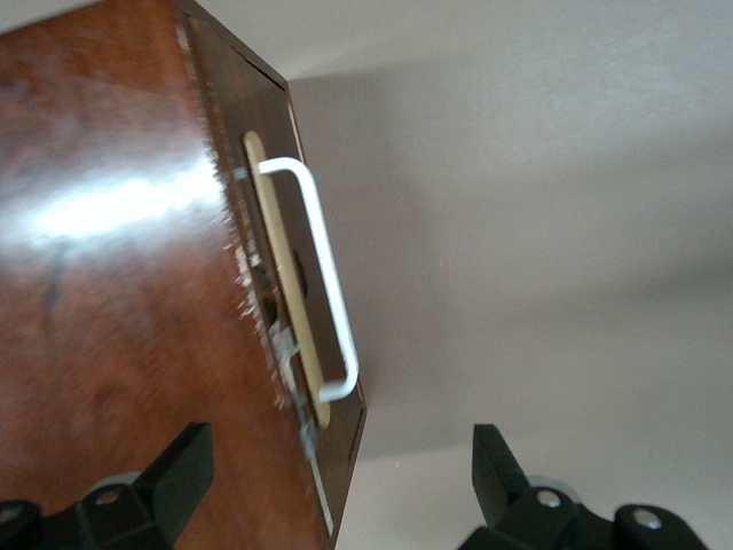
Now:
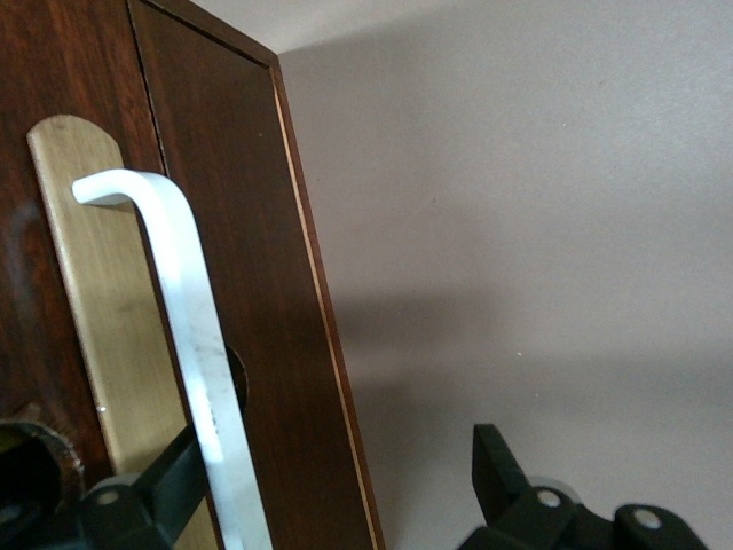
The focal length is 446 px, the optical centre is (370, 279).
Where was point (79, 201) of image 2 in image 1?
[261, 172]
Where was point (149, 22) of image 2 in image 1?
[252, 74]
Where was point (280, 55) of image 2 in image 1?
[288, 82]
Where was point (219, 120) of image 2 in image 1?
[275, 127]
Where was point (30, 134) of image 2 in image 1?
[244, 140]
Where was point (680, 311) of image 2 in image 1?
[519, 233]
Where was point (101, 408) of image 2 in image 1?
[278, 268]
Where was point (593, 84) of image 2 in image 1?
[475, 114]
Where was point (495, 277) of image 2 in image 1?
[426, 220]
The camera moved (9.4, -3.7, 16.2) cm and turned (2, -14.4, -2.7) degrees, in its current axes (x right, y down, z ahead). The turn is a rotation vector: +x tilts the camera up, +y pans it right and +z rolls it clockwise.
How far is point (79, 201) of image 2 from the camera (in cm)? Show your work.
Same point in image 1: (261, 172)
Lens distortion: small
Without the rotation = (261, 172) rotated by (-2, 14.4, 2.7) degrees = (380, 189)
Parallax in x = 380 - 79 = 301 px
Pixels from centre = 380 - 370 = 10 px
Depth = (focal length × move right - pixels from centre × move ahead) / parallax = (446 × 9.4 - 10 × 16.2) / 301 = (4192.4 - 162) / 301 = 4030.4 / 301 = 13.4 cm
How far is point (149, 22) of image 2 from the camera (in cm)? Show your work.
Same point in image 1: (252, 74)
Lens distortion: small
Without the rotation = (252, 74) rotated by (-2, 14.4, 2.7) degrees = (376, 96)
Parallax in x = 376 - 149 = 227 px
Pixels from centre = 376 - 370 = 6 px
Depth = (focal length × move right - pixels from centre × move ahead) / parallax = (446 × 9.4 - 6 × 16.2) / 227 = (4192.4 - 97.2) / 227 = 4095.2 / 227 = 18.0 cm
